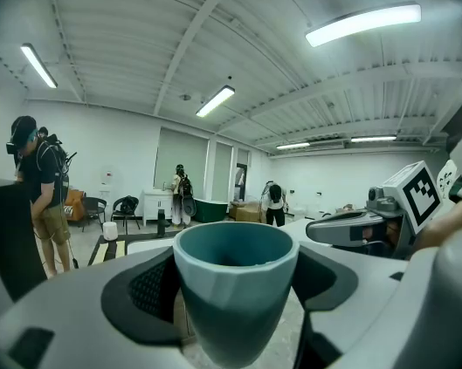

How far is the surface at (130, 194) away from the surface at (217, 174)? 255 cm
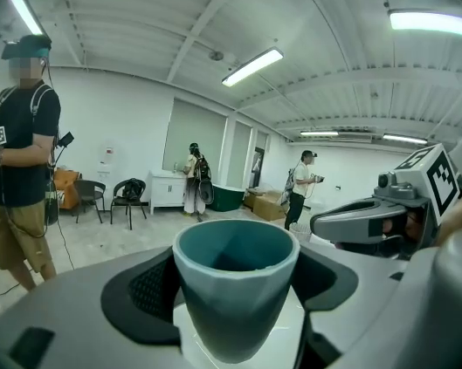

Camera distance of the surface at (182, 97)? 246 cm
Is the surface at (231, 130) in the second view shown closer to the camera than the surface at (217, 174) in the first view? Yes
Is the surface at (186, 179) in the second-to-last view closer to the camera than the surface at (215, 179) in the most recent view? Yes
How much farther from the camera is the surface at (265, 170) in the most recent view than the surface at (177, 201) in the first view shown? 166 cm
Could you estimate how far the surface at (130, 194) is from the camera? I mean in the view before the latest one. 263 cm
